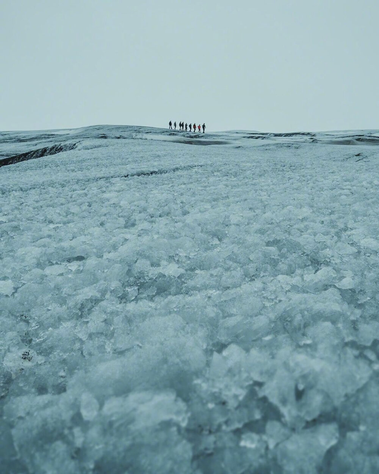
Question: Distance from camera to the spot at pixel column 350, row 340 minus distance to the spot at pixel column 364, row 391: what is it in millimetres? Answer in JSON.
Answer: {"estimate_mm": 72}

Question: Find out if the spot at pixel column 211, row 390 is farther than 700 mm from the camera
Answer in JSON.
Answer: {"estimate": false}

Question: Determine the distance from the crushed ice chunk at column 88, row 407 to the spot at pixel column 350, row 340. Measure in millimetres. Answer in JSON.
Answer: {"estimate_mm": 358}

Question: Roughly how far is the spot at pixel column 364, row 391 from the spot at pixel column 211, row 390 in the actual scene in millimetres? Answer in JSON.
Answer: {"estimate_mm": 183}

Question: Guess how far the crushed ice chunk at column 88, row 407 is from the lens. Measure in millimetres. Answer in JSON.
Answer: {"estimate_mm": 429}

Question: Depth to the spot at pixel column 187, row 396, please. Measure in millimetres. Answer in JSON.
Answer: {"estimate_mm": 433}

